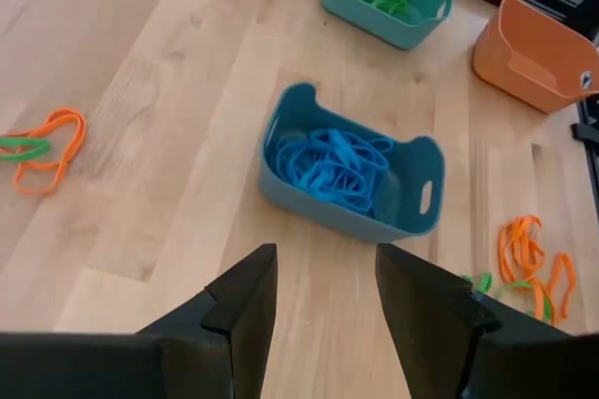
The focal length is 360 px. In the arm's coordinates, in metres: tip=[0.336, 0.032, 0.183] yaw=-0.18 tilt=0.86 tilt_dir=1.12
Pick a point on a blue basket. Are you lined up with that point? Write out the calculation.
Blue basket: pixel (298, 116)
Going straight down, the gripper lands at: (237, 336)
Error right in the picture ≈ 0.039 m
Error up in the picture ≈ 0.189 m
Picture right, in the arm's axes = (cos(yaw), sin(yaw)) = (cos(-0.18), sin(-0.18)) = (0.984, -0.179)
Picture up, in the arm's axes = (-sin(yaw), cos(yaw)) = (0.179, 0.984)
Move = error right × picture right + error up × picture up = 0.039 × (0.984, -0.179) + 0.189 × (0.179, 0.984) = (0.072, 0.179) m
Goal = tip + move = (0.336, 0.032) + (0.072, 0.179) = (0.408, 0.211) m
Length of the move = √(0.072² + 0.179²) = 0.193 m
Lined up (within 0.02 m)? 0.193 ≥ 0.02, so no
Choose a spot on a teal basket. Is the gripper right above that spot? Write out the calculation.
Teal basket: pixel (405, 31)
Going straight down, the gripper lands at: (237, 336)
Error right in the picture ≈ 0.166 m
Error up in the picture ≈ 0.336 m
Picture right, in the arm's axes = (cos(yaw), sin(yaw)) = (cos(-0.18), sin(-0.18)) = (0.984, -0.179)
Picture up, in the arm's axes = (-sin(yaw), cos(yaw)) = (0.179, 0.984)
Move = error right × picture right + error up × picture up = 0.166 × (0.984, -0.179) + 0.336 × (0.179, 0.984) = (0.223, 0.301) m
Goal = tip + move = (0.336, 0.032) + (0.223, 0.301) = (0.559, 0.333) m
Length of the move = √(0.223² + 0.301²) = 0.375 m
Lined up (within 0.02 m)? 0.375 ≥ 0.02, so no
